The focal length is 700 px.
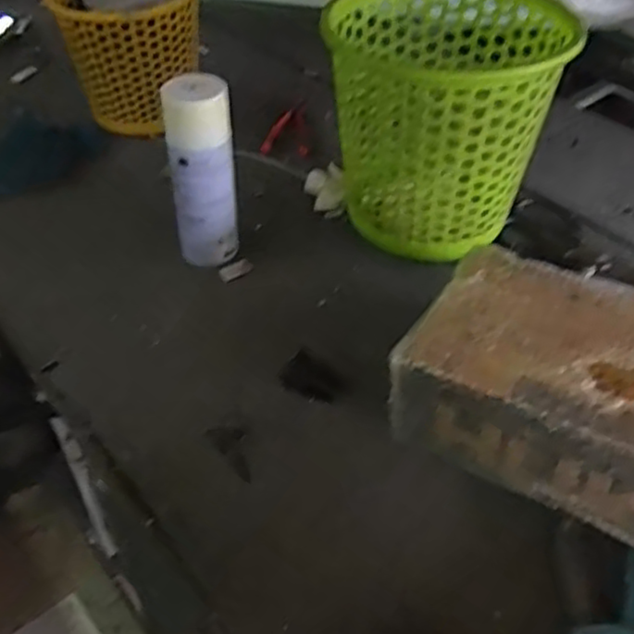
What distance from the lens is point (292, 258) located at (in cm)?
81.5

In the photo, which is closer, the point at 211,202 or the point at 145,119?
the point at 211,202

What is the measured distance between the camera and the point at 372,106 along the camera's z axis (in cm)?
67.6

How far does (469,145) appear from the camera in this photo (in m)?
0.680

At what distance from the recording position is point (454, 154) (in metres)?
0.686

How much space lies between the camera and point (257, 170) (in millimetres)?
951

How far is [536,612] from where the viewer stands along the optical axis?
516mm

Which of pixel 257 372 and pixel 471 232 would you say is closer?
pixel 257 372

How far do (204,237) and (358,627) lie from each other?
17.09 inches

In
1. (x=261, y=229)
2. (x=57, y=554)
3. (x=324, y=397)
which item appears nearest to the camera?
(x=324, y=397)

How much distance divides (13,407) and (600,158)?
88.3 centimetres

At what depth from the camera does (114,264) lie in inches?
32.11

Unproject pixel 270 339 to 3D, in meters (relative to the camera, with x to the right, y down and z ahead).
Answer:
(-0.048, 0.022, 0.723)

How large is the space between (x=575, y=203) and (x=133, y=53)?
2.003ft

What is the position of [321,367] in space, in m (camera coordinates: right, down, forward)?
(0.004, 0.049, 0.691)

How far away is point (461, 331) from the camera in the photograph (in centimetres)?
57.2

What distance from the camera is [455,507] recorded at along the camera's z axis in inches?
22.79

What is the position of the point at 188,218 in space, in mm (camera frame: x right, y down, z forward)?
(-141, -107, 760)

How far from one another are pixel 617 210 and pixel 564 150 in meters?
0.165

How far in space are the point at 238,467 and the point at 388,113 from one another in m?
0.356

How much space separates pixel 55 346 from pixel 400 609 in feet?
1.358

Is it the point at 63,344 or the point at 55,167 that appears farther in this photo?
the point at 55,167

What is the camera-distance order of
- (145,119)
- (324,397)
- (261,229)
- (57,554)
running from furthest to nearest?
(57,554) → (145,119) → (261,229) → (324,397)
